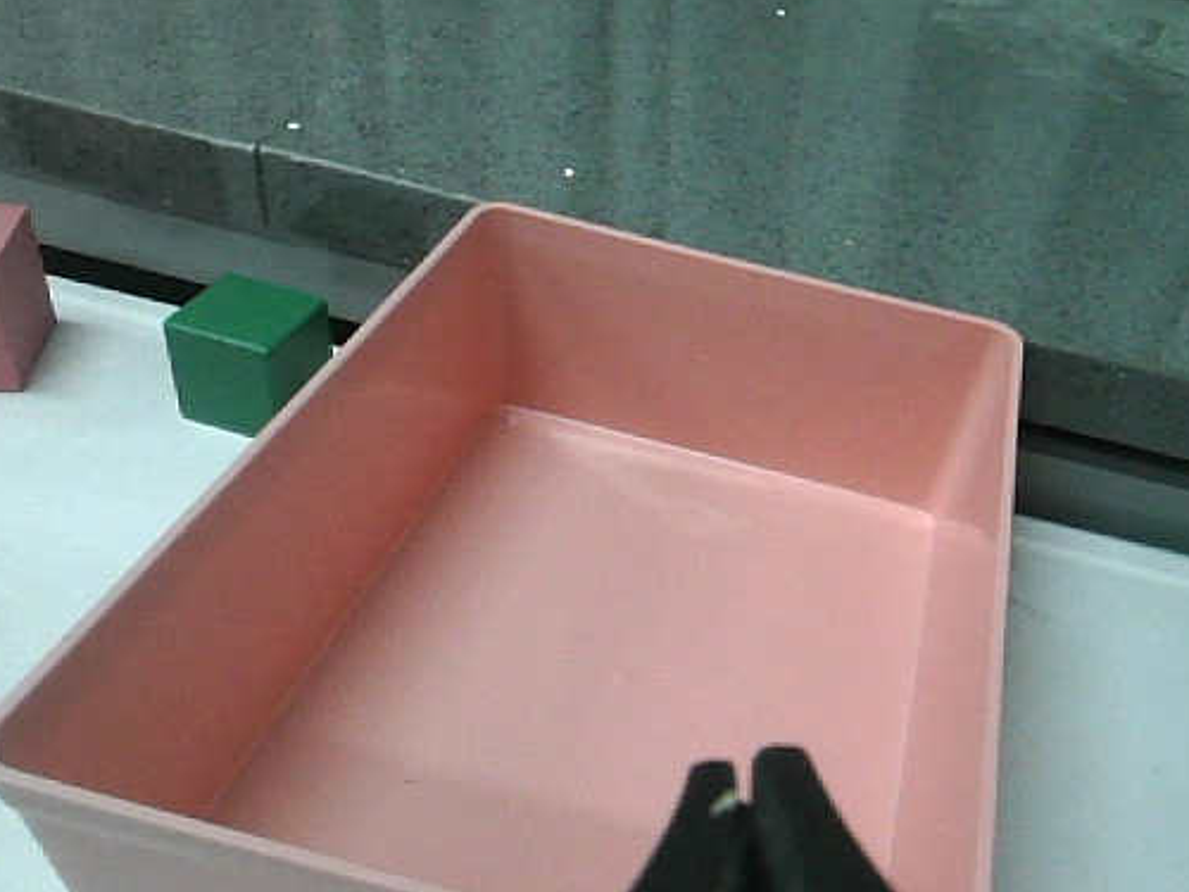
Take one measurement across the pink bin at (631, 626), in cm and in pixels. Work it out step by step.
Actual size ≈ 25.0 cm
Opposite edges: (90, 615), (1002, 667)
Apparent size = √((1002 - 90)² + (667 - 615)²) = 913 px
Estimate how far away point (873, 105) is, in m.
0.69
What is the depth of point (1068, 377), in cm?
51.1
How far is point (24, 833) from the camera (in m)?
0.37
